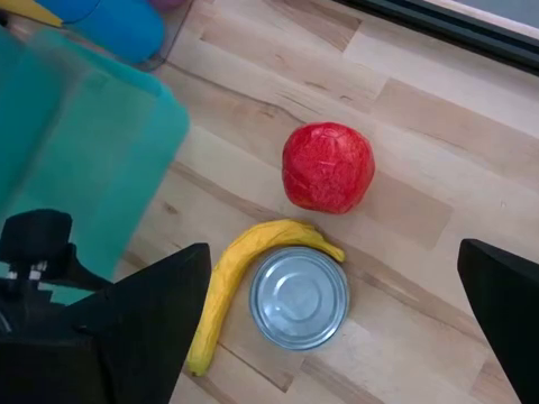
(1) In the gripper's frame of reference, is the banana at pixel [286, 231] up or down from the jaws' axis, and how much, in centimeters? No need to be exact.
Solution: Down by 8 cm
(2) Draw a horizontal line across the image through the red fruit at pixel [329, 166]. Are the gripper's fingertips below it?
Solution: Yes
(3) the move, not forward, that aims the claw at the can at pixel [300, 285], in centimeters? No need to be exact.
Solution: Left by 2 cm, down by 12 cm
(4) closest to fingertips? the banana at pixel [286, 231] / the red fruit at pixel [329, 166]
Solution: The red fruit
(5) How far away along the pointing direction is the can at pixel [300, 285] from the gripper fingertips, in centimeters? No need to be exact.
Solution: 17 cm
